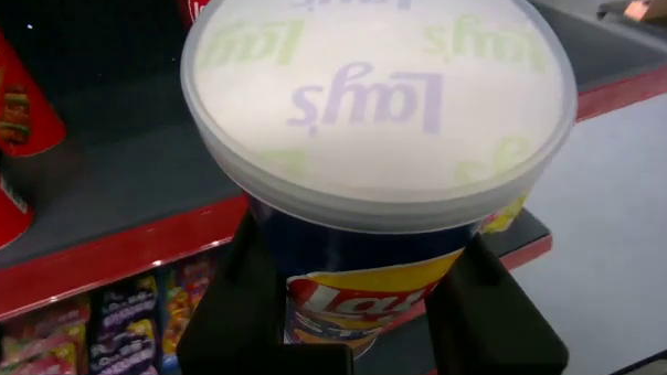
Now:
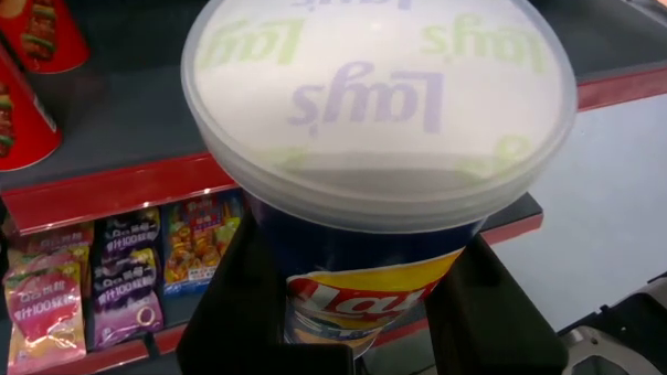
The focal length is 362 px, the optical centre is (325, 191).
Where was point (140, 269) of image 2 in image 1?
[138, 342]
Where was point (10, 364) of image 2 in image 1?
out of view
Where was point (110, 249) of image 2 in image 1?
[107, 325]
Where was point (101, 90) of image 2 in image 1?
[75, 166]
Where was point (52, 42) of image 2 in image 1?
[27, 126]
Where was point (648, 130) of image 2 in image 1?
[646, 137]
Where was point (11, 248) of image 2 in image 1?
[7, 336]
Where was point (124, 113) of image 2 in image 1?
[96, 185]
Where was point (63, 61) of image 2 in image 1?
[39, 142]
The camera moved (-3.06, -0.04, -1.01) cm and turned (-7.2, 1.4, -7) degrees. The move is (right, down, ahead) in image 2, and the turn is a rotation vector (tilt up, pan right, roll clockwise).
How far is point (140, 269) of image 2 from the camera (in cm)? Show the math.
Match in image 1: (138, 342)
Lens distortion: small
Without the rotation = (138, 342) rotated by (7.2, -1.4, 7) degrees = (120, 269)
Shift in x = 120 - 140 = -20 px
Pixels from centre = 120 - 325 = -205 px
Depth = (focal length * move right - pixels from centre * move ahead) / shift = (362 * (-3.06) - (-205) * (-1.01)) / (-20) = (-1107.72 - 207.05) / (-20) = -1314.77 / (-20) = 65.7 cm
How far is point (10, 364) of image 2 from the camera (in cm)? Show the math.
Match in image 1: out of view, so can't triangulate
Depth by eye: about 57.2 cm
